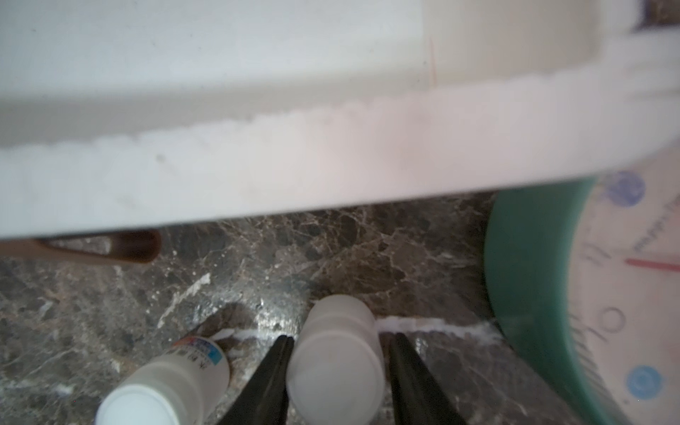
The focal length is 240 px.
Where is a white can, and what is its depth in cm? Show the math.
Location: (336, 366)
Edges: (290, 360), (383, 360)
Span in the image = 383 - 290 = 93 px
Physical span: about 3.0 cm
Distance from the camera = focal length * physical span / span in the image = 240 * 3.0 / 93 = 7.7 cm
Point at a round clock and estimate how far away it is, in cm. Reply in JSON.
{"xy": [582, 251], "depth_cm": 7.3}
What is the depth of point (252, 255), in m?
0.114
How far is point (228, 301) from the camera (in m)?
0.116
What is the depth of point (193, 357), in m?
0.103
